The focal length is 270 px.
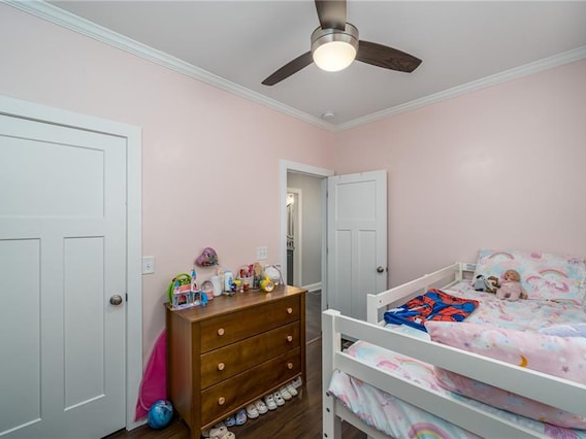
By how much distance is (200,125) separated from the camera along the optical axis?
7.14 ft

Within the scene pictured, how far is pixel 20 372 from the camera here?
1.47 meters

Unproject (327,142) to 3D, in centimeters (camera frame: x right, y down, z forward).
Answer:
(43, -96, 337)

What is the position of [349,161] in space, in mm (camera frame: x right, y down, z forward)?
(691, -718, 3322)

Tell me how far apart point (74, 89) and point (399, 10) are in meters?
1.97

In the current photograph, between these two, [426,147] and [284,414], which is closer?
[284,414]

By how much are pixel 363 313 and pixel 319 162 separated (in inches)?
71.2

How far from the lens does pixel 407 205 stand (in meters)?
2.83

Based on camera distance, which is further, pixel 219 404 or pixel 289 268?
pixel 289 268

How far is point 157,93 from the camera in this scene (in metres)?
1.95

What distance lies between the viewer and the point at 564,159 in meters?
2.01

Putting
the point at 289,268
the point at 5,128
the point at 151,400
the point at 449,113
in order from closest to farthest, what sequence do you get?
the point at 5,128 → the point at 151,400 → the point at 449,113 → the point at 289,268

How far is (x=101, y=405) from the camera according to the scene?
1.71 meters

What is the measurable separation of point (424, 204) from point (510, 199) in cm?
67

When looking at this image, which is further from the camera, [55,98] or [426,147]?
[426,147]

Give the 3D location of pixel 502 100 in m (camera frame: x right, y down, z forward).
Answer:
(1.75, -1.00, 2.26)

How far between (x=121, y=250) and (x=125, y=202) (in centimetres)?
32

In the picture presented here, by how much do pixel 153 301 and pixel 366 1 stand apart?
90.3 inches

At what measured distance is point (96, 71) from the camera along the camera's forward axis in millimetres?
1700

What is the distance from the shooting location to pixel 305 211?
5.33m

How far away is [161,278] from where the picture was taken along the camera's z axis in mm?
1946

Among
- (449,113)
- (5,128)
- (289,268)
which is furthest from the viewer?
(289,268)

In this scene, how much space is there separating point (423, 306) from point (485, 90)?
1.97m
